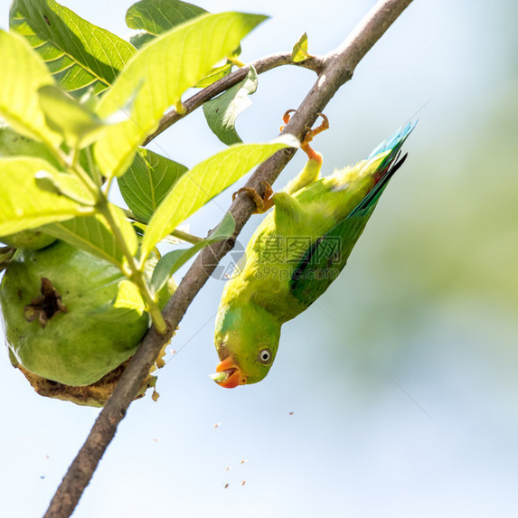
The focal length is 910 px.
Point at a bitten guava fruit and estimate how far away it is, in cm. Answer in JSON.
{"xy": [68, 315], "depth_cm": 40.2}
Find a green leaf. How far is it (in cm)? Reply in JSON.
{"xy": [164, 80], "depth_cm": 33.4}
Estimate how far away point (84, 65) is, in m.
0.487
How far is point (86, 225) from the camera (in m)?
0.354
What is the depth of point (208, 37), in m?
0.340
